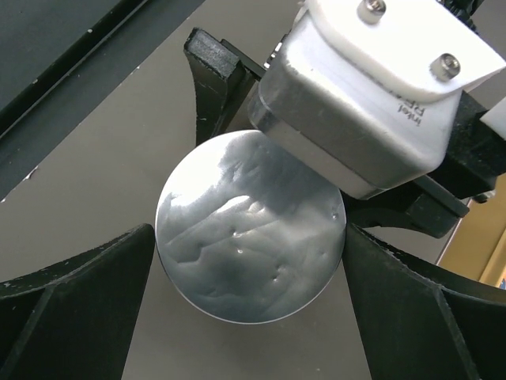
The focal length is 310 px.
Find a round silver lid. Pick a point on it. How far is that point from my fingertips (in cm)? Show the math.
Where the fingertips would meet: pixel (245, 234), depth ≈ 14.9 cm
Round silver lid: pixel (250, 223), depth ≈ 13.1 cm
Ahead = object depth − fingertip depth = 13.1 − 14.9 = -1.8 cm
Right of the fingertips ≈ 0.3 cm
Down from the fingertips ≈ -0.7 cm
Total distance = √(ahead² + right² + down²) = √((-1.8)² + 0.3² + (-0.7)²) = 2.0 cm
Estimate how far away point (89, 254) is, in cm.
10.6
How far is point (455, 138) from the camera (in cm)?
6.9
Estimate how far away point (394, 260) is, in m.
0.100
